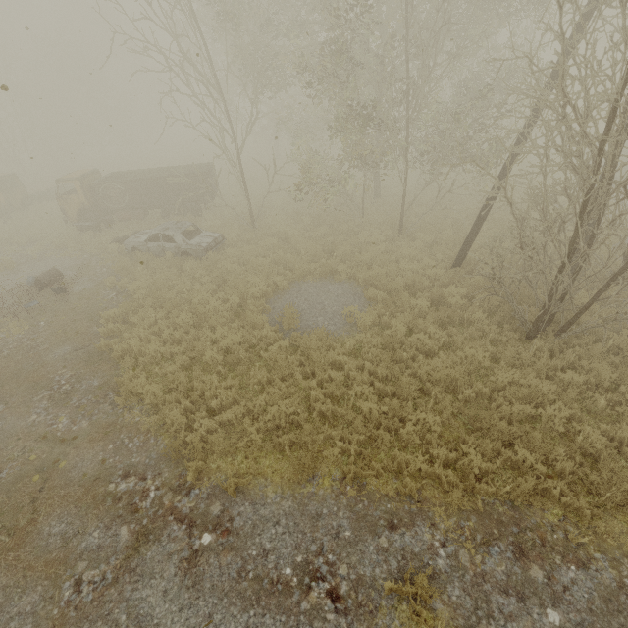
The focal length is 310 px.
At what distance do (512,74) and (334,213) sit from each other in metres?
9.82

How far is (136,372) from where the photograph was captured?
8.02 metres

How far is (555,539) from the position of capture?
189 inches

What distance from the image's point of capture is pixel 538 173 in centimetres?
784

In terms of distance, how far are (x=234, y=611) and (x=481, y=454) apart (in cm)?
474

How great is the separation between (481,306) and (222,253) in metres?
9.66

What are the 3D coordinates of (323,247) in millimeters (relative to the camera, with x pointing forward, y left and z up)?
(13508, -401, 2849)

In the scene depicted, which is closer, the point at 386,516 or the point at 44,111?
the point at 386,516

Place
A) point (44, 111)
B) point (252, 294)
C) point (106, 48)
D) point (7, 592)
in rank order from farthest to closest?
point (106, 48), point (44, 111), point (252, 294), point (7, 592)

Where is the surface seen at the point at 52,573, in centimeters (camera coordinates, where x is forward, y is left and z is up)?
(487, 405, -402)

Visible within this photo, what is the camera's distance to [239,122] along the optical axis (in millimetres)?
26469

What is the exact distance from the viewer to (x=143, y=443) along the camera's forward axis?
6.62 meters

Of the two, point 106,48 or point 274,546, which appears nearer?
point 274,546

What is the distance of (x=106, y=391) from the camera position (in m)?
7.90

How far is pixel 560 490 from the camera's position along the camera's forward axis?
5.16m

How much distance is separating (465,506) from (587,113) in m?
7.09

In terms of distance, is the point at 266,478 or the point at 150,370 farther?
the point at 150,370

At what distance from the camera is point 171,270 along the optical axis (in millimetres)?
12539

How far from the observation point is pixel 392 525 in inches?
200

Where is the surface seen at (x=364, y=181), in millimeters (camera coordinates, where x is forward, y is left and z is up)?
(13844, -2228, 5862)

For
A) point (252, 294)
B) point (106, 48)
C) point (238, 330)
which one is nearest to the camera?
point (238, 330)

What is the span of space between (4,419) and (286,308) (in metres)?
7.19
